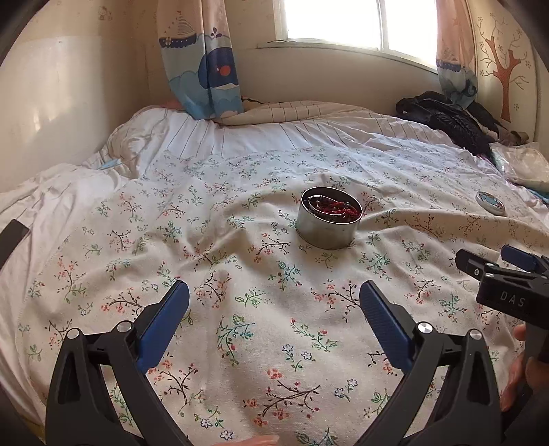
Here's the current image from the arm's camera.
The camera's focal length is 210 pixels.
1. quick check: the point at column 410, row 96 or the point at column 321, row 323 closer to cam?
the point at column 321, row 323
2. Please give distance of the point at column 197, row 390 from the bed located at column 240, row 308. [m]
about 0.093 metres
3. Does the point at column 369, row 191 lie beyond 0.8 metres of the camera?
no
